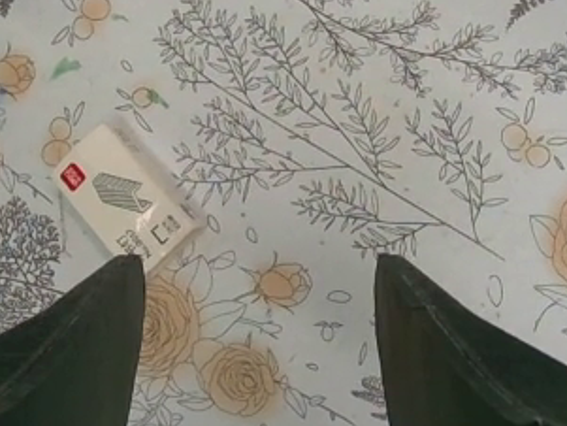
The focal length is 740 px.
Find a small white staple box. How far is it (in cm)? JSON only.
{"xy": [106, 178], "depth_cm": 27.5}
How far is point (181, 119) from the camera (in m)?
0.29
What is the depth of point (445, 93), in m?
0.27
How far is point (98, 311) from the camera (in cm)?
11.0
